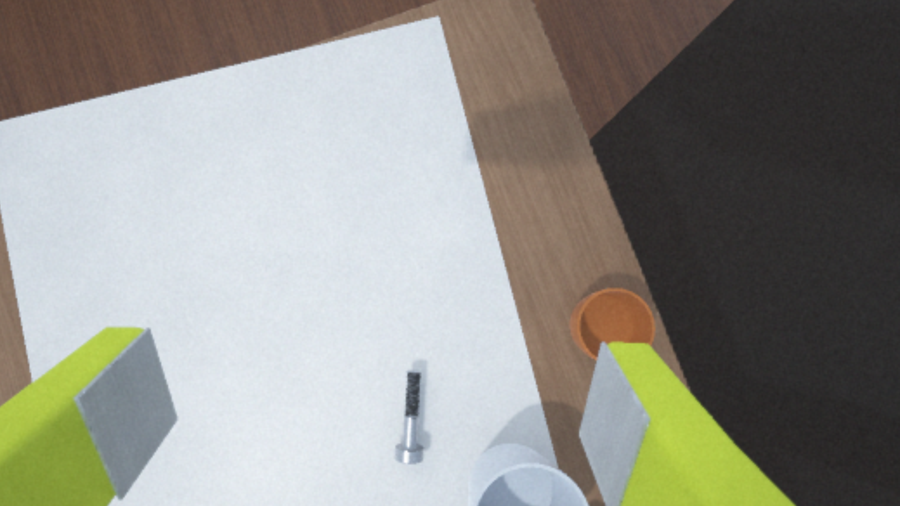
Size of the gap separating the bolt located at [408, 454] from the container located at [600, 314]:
10.3 centimetres
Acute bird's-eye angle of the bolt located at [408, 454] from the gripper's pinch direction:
88 deg
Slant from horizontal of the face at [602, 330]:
0 deg
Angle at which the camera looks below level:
82 deg
